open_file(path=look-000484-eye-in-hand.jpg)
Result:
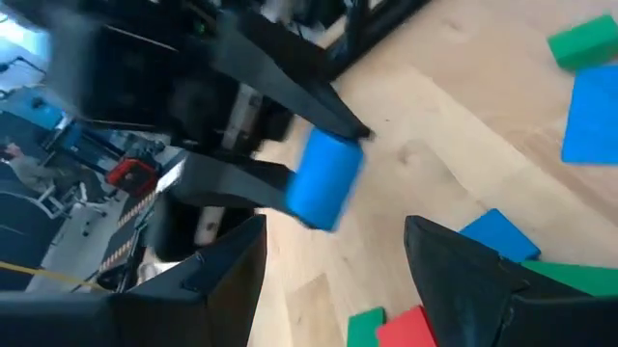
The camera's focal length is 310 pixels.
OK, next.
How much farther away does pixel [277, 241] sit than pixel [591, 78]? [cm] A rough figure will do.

15

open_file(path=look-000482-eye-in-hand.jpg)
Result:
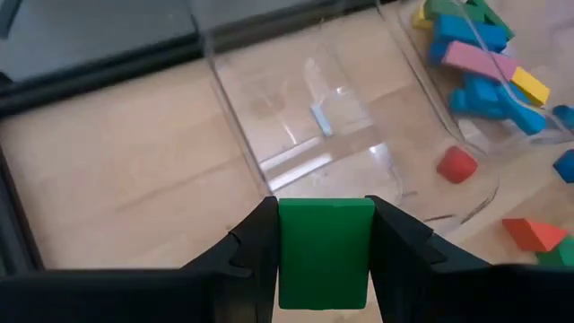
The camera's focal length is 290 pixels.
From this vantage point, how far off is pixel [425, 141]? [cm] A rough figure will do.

34

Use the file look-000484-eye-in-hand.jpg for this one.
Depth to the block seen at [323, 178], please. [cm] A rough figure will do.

10

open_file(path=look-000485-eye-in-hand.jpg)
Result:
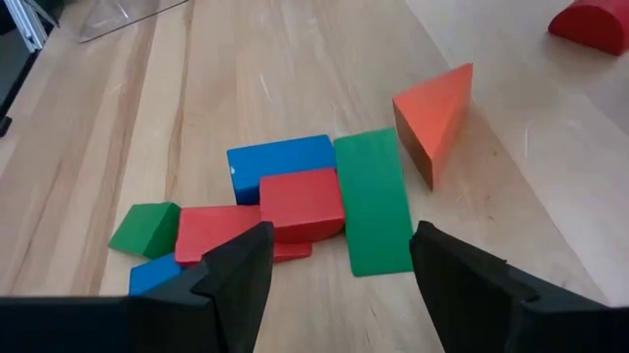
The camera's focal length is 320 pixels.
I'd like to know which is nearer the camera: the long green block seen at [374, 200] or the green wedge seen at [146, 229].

long green block

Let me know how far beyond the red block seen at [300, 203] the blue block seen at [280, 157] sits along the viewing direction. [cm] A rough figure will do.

3

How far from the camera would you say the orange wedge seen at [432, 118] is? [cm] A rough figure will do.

14

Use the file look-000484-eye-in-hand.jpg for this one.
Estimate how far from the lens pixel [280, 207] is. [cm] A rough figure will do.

13

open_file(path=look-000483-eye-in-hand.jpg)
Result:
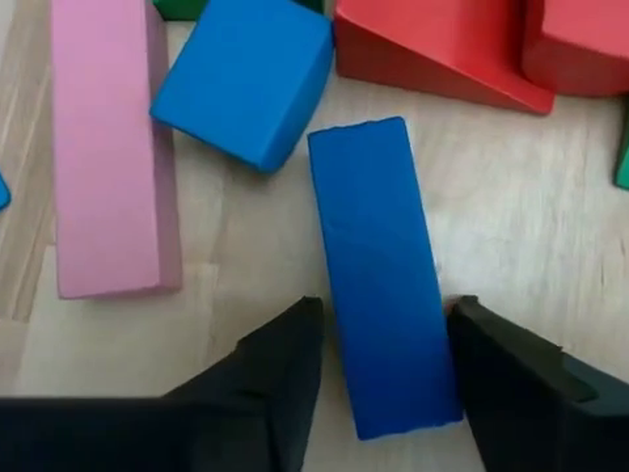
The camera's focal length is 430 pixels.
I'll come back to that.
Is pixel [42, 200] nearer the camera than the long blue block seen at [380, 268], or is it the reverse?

long blue block seen at [380, 268]

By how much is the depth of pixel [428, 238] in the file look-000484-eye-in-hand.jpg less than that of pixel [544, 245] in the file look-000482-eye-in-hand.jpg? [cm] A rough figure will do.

21

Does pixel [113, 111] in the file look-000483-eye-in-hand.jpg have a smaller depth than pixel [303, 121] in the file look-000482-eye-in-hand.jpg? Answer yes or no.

yes

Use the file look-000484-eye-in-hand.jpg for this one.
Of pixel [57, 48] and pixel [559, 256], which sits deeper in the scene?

pixel [559, 256]

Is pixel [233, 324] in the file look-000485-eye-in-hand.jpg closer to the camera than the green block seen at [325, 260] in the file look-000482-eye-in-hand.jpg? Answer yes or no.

yes

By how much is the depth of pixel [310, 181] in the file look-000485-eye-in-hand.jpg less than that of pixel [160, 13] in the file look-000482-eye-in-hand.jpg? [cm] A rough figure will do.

15

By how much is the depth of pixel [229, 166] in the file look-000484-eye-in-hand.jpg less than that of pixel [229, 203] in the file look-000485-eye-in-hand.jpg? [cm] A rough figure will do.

4

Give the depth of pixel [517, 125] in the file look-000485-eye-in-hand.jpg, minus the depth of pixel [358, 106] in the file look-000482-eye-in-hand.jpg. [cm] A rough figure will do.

-17

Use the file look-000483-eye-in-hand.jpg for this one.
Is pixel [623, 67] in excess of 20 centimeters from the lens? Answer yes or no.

no

